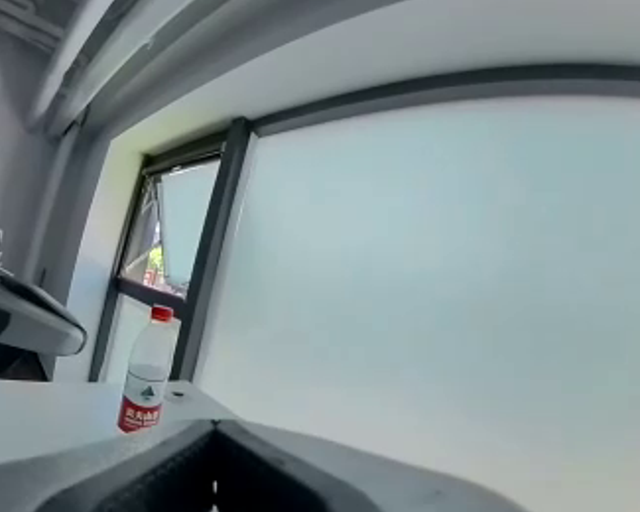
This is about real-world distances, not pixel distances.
Measure the point at x=264, y=207 to the point at x=18, y=36, straight line. Answer in a sentence.

From the point at x=264, y=207 to the point at x=18, y=36 it is 8.8 ft.

Using depth, how far is the point at x=449, y=381 from the point at x=260, y=349? Answer in a sentence.

The 3D distance between the point at x=449, y=381 and the point at x=260, y=349 comes to 2.0 ft.

Give me the depth of the bottle. Answer in a sentence.

The distance between the lens and the bottle is 1.1 ft.

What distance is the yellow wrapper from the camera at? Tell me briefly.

No yellow wrapper in view, so I can't say.

